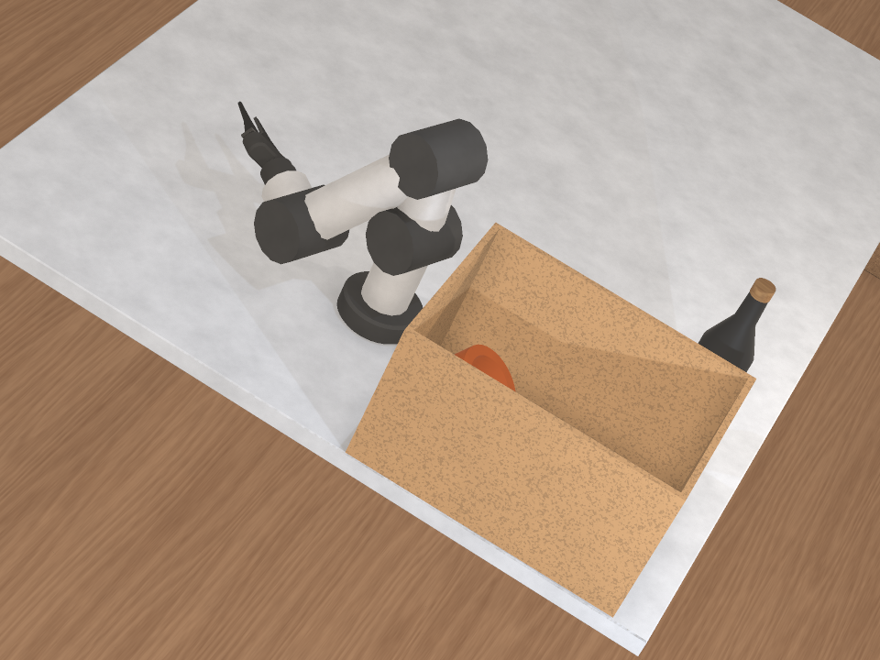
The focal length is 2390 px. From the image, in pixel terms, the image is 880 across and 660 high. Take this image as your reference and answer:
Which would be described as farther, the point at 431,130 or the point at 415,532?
the point at 415,532

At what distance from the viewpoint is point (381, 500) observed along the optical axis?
4.371 m

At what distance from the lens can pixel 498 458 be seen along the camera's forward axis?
2.967m

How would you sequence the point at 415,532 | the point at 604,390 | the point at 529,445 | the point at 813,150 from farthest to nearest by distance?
the point at 415,532 > the point at 813,150 > the point at 604,390 > the point at 529,445

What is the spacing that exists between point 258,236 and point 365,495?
48.37 inches

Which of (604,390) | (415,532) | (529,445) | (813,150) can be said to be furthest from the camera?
(415,532)

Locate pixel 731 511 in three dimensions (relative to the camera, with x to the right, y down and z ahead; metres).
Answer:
(0.576, 0.357, 4.718)

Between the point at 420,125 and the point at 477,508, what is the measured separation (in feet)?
2.783

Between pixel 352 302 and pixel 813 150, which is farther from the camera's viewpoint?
pixel 813 150

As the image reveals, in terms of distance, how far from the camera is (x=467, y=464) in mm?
2991

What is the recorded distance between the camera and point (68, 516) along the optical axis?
13.320 ft

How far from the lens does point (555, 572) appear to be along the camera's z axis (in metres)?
3.019

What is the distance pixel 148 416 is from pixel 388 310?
1181 mm

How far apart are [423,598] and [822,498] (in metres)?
1.031

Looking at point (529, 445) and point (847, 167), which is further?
point (847, 167)

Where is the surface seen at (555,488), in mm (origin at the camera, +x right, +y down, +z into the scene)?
(142, 195, 2954)

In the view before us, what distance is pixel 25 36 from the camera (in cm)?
501.8

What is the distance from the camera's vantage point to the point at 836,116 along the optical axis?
4155mm

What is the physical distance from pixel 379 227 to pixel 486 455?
37.6 centimetres

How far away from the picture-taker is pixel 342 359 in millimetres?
3194

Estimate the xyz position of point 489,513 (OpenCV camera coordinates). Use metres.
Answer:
(0.063, 0.232, 3.015)

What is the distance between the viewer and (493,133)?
3726 mm

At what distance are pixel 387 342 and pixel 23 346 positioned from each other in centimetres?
127.9
